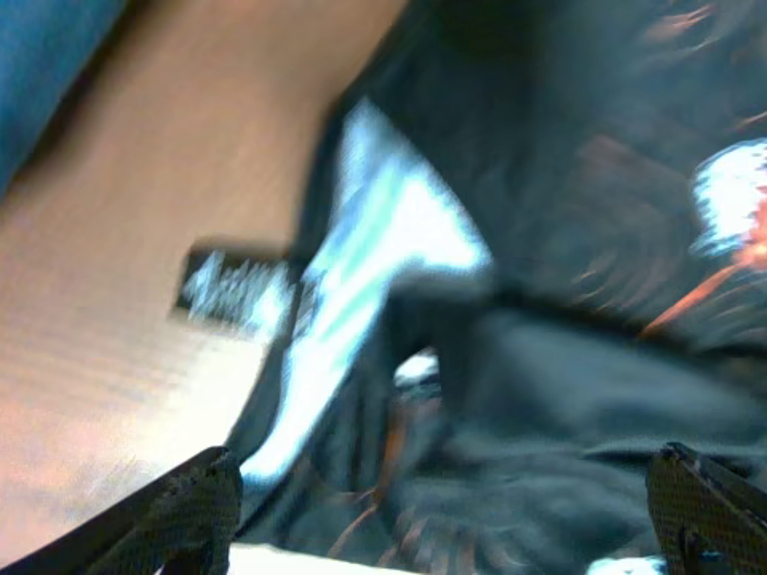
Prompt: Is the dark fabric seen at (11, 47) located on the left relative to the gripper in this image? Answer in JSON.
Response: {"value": true}

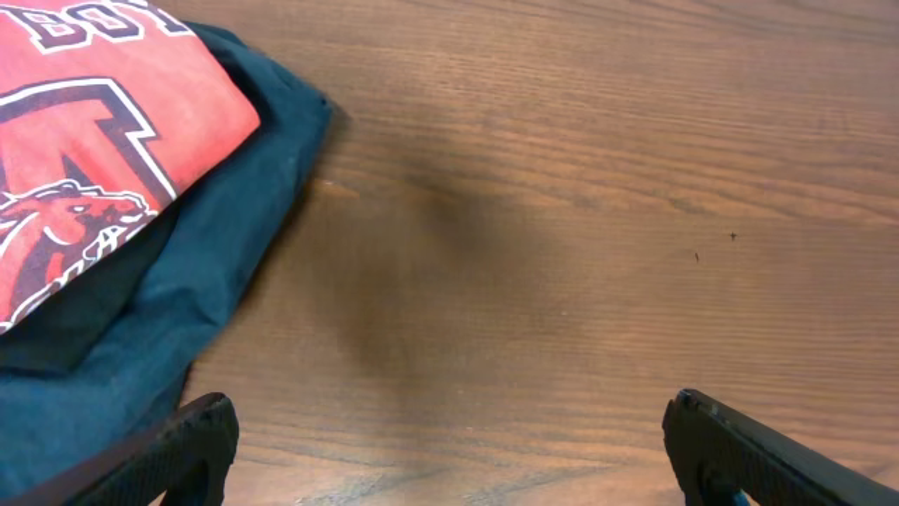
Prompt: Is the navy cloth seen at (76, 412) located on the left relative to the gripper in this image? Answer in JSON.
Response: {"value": true}

